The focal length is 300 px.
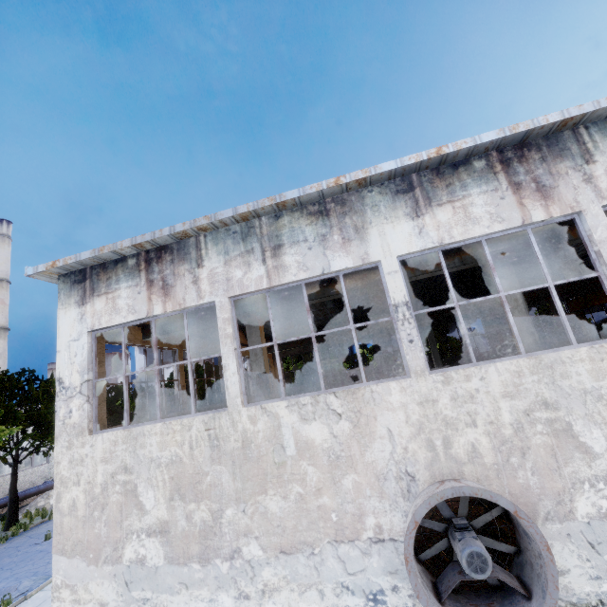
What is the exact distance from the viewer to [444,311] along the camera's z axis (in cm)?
2080

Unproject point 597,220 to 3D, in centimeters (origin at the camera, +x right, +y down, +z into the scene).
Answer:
(590, -167, 610)

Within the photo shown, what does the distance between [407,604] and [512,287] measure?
314 inches

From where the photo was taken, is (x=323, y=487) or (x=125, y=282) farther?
(x=125, y=282)

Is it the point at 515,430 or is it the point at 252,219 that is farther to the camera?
the point at 252,219

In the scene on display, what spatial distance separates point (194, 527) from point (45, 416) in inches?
848

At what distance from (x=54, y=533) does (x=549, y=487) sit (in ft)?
34.8

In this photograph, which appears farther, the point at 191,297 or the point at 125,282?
the point at 125,282

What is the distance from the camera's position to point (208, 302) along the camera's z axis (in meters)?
7.58

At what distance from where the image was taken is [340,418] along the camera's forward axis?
635 cm

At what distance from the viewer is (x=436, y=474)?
5.78m

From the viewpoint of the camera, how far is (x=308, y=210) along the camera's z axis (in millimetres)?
7508

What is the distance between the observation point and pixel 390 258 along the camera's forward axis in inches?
269

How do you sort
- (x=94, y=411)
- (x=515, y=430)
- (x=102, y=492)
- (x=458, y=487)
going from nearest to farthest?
(x=458, y=487), (x=515, y=430), (x=102, y=492), (x=94, y=411)

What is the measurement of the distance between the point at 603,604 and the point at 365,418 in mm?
4573

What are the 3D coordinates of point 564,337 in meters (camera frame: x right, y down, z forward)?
(16.51, 2.13, 19.17)

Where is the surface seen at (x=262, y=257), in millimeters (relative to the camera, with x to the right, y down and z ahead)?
(-1020, -1137, 7504)

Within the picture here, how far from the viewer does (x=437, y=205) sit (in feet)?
22.5

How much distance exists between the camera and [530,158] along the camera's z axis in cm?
663

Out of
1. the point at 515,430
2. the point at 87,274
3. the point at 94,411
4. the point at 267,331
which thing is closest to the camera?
the point at 515,430

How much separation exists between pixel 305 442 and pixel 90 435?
5.42 metres

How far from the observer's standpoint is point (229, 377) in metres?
7.05

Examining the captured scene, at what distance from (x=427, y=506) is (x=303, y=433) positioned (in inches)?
100
